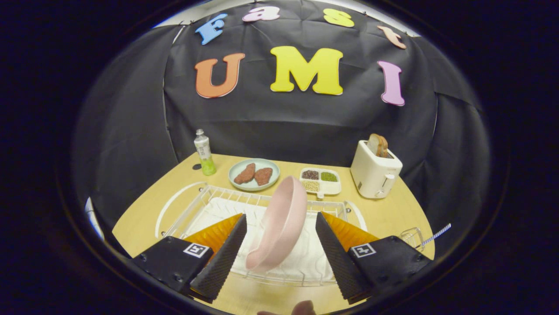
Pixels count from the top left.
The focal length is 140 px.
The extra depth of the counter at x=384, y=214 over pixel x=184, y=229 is 82 mm.
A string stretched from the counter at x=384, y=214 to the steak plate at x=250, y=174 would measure 531 mm.
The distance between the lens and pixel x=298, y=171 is 614 mm.
